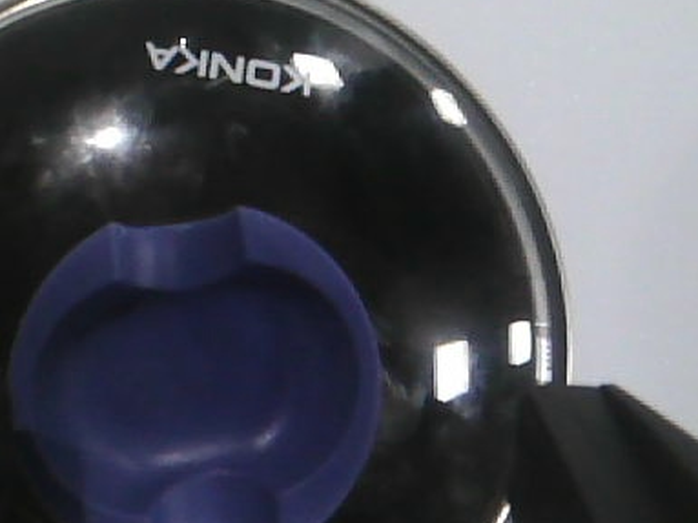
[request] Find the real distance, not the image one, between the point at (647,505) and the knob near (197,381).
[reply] 8.0 cm
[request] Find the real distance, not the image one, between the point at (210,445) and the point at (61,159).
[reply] 7.0 cm
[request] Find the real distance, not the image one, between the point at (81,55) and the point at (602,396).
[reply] 12.9 cm
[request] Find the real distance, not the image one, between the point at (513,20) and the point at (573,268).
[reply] 8.5 cm
